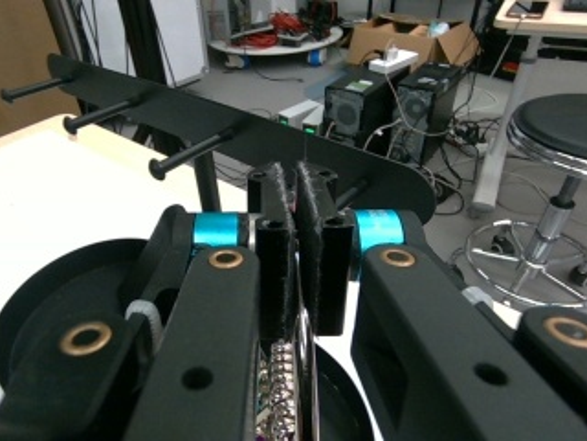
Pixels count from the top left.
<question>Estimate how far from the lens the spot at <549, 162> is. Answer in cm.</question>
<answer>roughly 80.7 cm</answer>
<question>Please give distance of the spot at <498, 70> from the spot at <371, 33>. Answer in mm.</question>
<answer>roughly 743 mm</answer>
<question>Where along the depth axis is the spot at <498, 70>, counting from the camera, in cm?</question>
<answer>roughly 236.5 cm</answer>
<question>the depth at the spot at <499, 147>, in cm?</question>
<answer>roughly 160.7 cm</answer>
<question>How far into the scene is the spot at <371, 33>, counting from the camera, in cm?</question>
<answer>roughly 239.3 cm</answer>
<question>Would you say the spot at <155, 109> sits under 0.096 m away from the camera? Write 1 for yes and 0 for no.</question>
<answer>0</answer>
